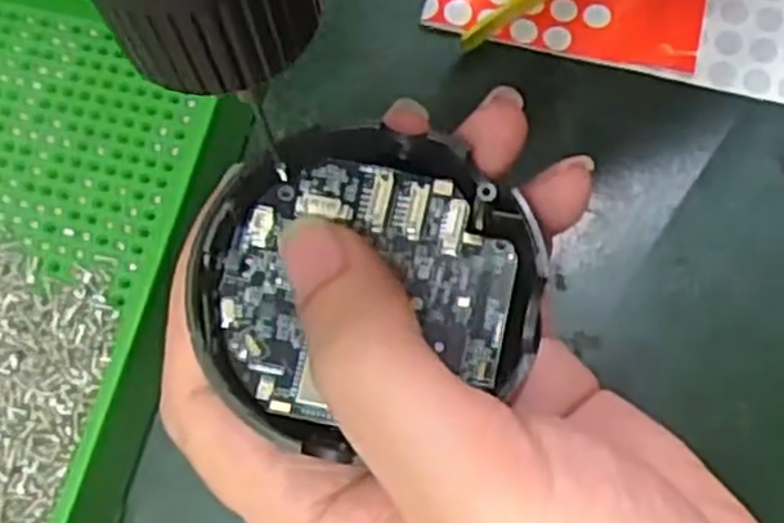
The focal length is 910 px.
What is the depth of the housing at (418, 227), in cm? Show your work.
Edge pixels: (187, 282), (547, 282)
Physical size ≈ 7.5 cm
Size in pixels = 547 - 187 = 360 px
Distance from the camera = focal length × physical size / size in pixels = 910 × 7.5 / 360 = 19.0 cm
